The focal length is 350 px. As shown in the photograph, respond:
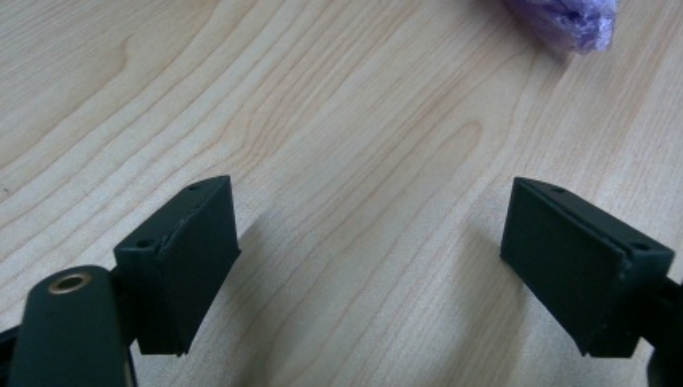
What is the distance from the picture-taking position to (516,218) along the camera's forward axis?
8.4 cm

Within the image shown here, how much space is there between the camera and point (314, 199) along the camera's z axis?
10.9 cm

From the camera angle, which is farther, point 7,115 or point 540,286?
point 7,115

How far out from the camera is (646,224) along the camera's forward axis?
0.344ft

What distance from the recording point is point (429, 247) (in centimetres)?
10.2

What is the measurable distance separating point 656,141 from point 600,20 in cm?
4.5

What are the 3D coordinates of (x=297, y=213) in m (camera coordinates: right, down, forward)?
(-0.014, 0.006, 0.107)

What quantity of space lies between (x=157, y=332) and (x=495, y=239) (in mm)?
89

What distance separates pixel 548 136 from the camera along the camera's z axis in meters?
0.12

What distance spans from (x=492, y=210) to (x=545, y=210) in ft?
0.11

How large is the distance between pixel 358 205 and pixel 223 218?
1.65 inches

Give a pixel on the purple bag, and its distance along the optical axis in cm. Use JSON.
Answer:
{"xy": [564, 16], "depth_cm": 12.2}

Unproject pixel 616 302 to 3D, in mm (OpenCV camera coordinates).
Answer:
(46, 18, 58)

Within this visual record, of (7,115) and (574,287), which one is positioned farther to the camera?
(7,115)

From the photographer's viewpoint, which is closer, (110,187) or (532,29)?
(110,187)

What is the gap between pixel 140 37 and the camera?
5.55 inches

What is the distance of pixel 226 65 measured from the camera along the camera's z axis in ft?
0.44

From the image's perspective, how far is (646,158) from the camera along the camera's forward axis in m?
0.12
